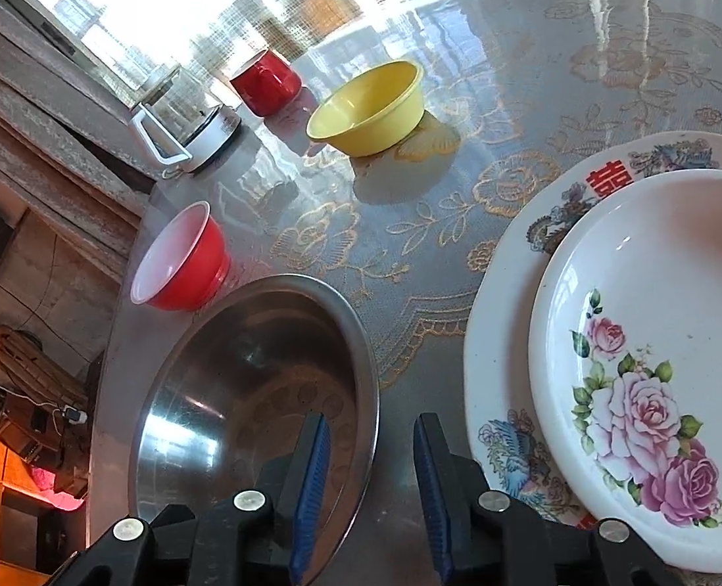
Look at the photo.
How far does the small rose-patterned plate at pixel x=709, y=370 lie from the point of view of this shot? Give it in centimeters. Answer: Around 10.1 centimeters.
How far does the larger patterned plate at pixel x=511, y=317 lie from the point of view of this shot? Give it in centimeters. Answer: Around 14.0 centimeters.
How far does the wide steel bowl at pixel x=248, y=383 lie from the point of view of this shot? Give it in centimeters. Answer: Around 23.9 centimeters.
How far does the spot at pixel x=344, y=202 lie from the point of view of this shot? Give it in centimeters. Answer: Around 31.0 centimeters.
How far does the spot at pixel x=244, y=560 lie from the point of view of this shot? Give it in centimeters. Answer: Around 5.9 centimeters.
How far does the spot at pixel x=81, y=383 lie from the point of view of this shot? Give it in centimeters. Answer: Around 145.0 centimeters.
